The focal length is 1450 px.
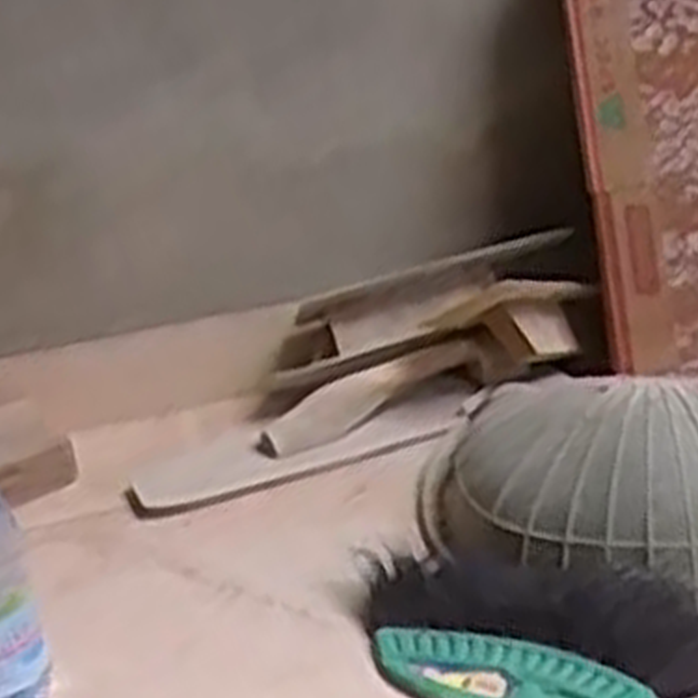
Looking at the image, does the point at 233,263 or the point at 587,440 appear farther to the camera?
the point at 233,263

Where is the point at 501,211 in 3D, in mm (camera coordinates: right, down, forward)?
(193, -174, 1819)

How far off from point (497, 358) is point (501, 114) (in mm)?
324

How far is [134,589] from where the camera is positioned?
130.0cm

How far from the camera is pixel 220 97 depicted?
5.191ft

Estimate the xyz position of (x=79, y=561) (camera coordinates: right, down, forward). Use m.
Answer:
(-0.245, 0.193, 1.335)

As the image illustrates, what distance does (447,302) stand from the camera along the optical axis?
5.087 feet

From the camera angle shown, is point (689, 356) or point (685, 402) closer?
point (685, 402)

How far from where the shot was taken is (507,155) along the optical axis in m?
1.749

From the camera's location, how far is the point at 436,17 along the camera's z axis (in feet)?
5.277

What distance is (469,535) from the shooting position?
48.93 inches

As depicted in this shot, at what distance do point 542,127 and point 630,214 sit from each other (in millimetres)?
263

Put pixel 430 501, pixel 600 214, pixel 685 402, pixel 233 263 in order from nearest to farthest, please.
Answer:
pixel 685 402
pixel 430 501
pixel 600 214
pixel 233 263

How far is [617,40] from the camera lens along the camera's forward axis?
153.1 cm

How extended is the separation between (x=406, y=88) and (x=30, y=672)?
81.8 centimetres

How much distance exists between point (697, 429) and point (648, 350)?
1.160 feet

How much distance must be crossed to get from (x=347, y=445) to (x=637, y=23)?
551mm

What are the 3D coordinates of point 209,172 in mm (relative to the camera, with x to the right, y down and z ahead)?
(-157, -200, 1647)

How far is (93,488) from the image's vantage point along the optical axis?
1461 millimetres

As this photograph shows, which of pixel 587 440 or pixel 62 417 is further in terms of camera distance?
pixel 62 417

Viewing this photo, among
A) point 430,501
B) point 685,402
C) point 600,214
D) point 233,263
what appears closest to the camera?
point 685,402

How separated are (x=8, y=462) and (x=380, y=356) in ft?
1.304

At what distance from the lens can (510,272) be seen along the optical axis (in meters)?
1.569
